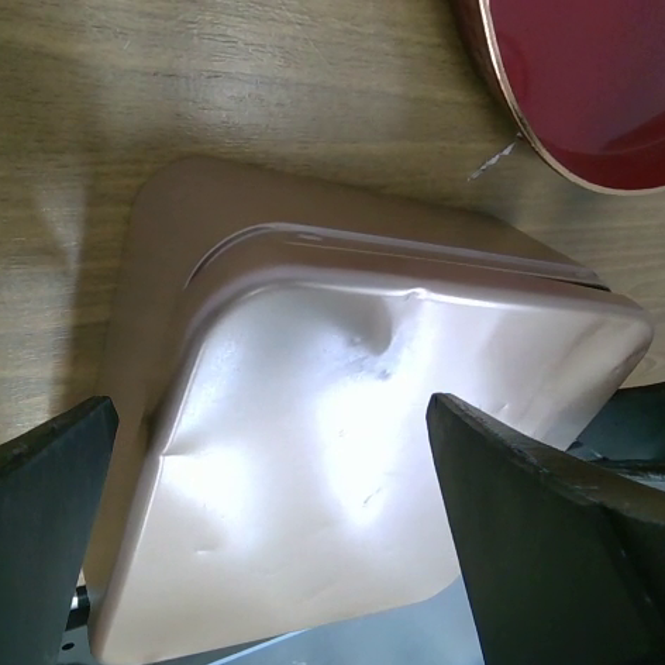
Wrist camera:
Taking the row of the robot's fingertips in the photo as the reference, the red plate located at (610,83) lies above it.
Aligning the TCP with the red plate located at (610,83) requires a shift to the right.
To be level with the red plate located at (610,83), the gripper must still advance 14.5 cm.
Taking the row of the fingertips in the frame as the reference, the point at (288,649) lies below it.
